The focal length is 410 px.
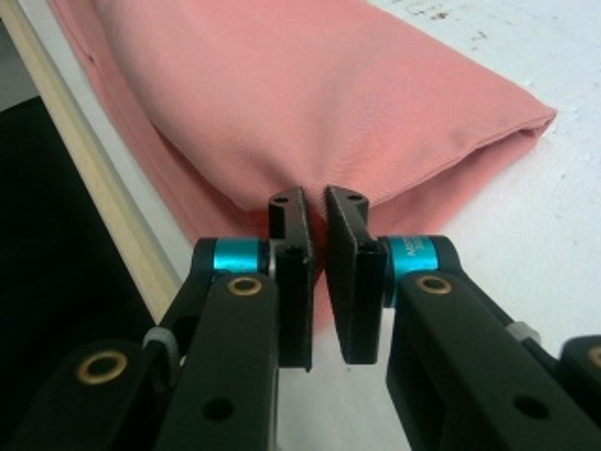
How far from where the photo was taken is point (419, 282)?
74 mm

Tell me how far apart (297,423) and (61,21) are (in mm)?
260

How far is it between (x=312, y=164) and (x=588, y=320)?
109mm

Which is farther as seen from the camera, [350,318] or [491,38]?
[491,38]

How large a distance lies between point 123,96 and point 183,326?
163 mm

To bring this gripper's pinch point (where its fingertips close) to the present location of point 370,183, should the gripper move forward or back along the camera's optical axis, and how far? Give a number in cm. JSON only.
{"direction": "forward", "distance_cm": 3.9}

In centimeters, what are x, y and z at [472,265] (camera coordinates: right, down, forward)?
(6.4, 1.5, 15.6)

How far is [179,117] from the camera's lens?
16.4 cm

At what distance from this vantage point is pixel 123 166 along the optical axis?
17.1 centimetres

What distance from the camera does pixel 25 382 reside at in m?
0.194

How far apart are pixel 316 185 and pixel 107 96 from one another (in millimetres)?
126

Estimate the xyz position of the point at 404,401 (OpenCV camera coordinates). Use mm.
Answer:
(18, 31, 72)

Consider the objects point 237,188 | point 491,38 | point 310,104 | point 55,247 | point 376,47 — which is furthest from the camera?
point 491,38

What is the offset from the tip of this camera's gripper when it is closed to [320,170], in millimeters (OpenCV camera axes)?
(6, -26, 35)

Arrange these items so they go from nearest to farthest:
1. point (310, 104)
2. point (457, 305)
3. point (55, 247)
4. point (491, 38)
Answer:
1. point (457, 305)
2. point (310, 104)
3. point (55, 247)
4. point (491, 38)

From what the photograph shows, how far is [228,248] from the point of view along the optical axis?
87mm

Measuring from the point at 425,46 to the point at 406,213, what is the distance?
115 millimetres

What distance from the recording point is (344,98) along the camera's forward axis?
18.3 cm

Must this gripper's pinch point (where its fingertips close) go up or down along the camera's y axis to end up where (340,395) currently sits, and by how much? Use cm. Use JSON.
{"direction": "down", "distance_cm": 4.5}

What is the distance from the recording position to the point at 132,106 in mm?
191

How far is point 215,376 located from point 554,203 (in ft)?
0.587

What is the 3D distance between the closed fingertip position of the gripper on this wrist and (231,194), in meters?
0.047

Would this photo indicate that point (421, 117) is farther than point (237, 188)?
Yes

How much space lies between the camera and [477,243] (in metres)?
0.164

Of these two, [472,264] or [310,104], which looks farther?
[310,104]

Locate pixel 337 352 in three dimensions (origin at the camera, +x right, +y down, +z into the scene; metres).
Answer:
(0.011, 0.039, 0.128)

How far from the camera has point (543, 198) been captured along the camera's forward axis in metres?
0.183
